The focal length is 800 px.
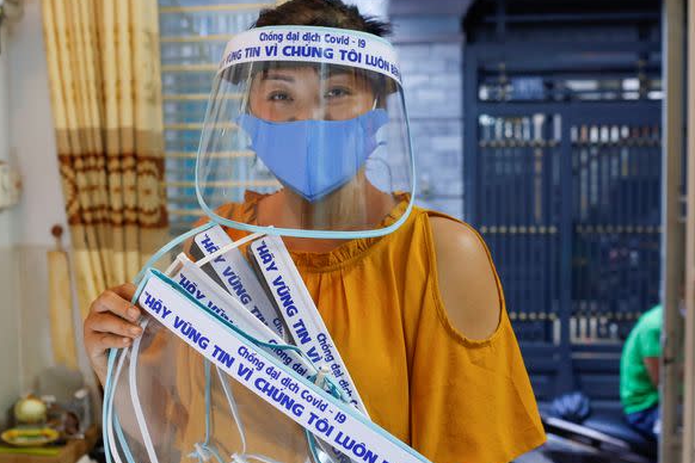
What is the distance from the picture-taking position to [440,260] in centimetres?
91

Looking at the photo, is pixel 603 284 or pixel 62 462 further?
pixel 603 284

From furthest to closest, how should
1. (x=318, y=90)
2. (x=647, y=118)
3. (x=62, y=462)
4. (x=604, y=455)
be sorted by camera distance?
(x=647, y=118), (x=604, y=455), (x=62, y=462), (x=318, y=90)

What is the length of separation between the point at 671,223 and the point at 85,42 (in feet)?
7.21

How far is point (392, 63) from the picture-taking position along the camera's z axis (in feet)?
2.97

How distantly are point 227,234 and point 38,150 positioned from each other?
5.94 ft

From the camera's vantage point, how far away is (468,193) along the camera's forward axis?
16.8 ft

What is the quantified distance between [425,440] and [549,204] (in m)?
4.36

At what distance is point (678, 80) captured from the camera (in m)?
3.13

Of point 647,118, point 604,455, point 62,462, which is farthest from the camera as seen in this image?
point 647,118

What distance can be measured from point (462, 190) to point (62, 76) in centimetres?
329

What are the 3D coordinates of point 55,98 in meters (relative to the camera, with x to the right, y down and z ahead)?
(-0.85, -0.39, 2.30)

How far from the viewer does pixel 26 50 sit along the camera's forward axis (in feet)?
7.99

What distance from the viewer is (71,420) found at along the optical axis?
2304mm

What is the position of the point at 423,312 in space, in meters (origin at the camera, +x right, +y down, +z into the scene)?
(0.08, 0.09, 0.90)

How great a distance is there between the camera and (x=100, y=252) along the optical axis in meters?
2.37

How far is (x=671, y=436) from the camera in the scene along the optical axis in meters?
3.19

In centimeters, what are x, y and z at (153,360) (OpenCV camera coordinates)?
(-20, 14, 83)

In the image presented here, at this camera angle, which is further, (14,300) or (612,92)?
(612,92)

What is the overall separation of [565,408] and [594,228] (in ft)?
3.93

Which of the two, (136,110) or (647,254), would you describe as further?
(647,254)

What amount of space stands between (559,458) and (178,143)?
2.61 meters

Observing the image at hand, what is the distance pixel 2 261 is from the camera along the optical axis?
235cm
